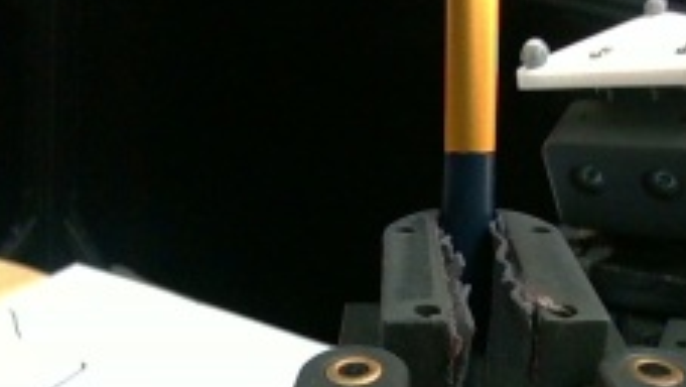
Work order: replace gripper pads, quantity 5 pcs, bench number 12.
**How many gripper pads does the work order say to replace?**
The work order says to replace 5 pcs.

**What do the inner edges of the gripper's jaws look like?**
They look rough and ragged, with torn, uneven grey material along them.

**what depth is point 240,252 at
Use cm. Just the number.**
135.4

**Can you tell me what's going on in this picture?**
Two dark gripper jaws are holding an upright stick that is yellow-orange above and dark navy below. A white sheet with a few dark marks lies at the lower left, and a white plate with small grey balls is at the upper right. The background is mostly black.

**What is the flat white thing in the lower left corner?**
A sheet of paper

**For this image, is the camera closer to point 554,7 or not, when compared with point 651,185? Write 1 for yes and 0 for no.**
0

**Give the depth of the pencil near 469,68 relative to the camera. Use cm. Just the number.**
9.5

